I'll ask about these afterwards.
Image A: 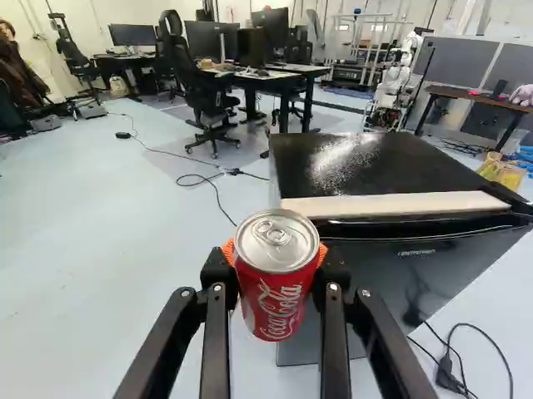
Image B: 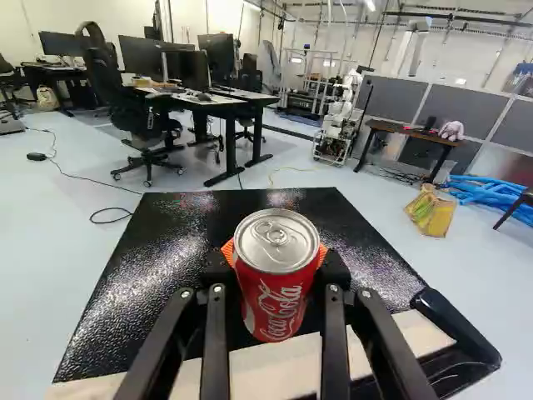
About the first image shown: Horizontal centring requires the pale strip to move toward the left.
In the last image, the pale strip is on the right.
